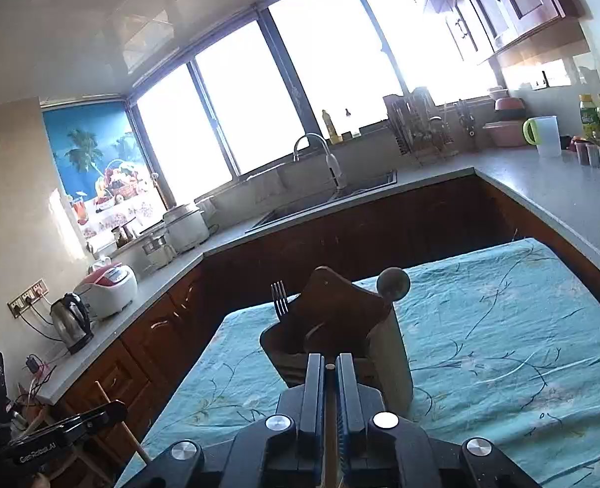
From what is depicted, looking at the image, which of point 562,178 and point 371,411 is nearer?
point 371,411

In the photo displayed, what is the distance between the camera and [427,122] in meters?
1.391

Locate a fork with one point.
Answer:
(279, 300)

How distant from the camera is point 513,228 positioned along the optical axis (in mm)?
780

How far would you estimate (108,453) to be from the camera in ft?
2.526

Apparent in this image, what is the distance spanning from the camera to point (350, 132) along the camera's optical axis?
178.1 cm

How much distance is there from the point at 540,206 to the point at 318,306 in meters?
0.569

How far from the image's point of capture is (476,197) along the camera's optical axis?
1.121 metres

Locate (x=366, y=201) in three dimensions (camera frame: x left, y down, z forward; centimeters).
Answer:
(-28.3, -18.5, 129.0)

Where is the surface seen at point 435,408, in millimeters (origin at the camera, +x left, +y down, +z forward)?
(-156, 187, 290)

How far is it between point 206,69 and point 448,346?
239.0 cm

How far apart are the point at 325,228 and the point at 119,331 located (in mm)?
1001

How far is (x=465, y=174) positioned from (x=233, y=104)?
1.667 metres

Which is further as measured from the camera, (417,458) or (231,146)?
(231,146)

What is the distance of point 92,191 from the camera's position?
5.701ft

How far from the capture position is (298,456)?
63mm

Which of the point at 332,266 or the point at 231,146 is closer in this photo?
the point at 332,266

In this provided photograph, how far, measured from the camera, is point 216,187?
2274 millimetres
